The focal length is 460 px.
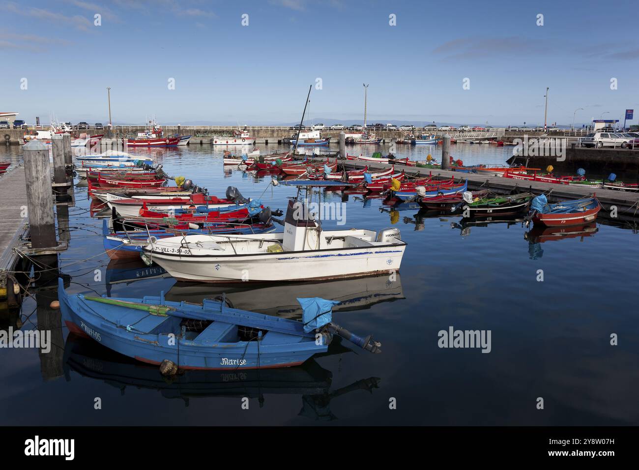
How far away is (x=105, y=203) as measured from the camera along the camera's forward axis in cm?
3102

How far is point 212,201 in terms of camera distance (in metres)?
25.9

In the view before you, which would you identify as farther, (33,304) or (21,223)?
(21,223)

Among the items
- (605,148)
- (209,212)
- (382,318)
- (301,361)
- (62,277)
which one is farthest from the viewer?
(605,148)

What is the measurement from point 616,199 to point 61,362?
3171 centimetres

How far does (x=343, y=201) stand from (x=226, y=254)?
837 inches

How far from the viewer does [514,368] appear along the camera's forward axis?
35.1 feet

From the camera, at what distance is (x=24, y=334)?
1230 centimetres

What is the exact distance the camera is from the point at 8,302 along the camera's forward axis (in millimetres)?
13516

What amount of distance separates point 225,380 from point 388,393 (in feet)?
11.7

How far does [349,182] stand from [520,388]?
1307 inches

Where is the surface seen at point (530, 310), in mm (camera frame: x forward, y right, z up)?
(13984, 6427, -2317)

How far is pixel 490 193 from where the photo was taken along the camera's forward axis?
34219 millimetres

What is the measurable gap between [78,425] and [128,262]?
1078 centimetres

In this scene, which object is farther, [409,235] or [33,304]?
[409,235]

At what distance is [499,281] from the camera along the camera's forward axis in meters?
16.6

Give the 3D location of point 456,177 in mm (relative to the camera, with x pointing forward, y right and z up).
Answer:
(40969, 12282, 5163)

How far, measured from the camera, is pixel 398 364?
1096 centimetres

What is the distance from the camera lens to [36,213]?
16.3m

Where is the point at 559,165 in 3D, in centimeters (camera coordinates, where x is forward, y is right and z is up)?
(6172, 3227, 937)

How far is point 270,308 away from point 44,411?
22.6 ft
